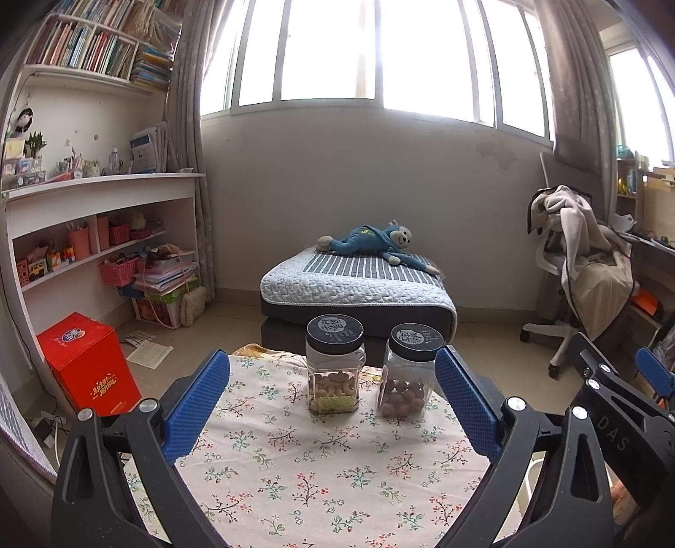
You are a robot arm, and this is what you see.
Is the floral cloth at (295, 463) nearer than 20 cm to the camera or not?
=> no
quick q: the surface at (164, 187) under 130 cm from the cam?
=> yes
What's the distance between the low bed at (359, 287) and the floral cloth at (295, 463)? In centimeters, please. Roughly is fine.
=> 48 cm
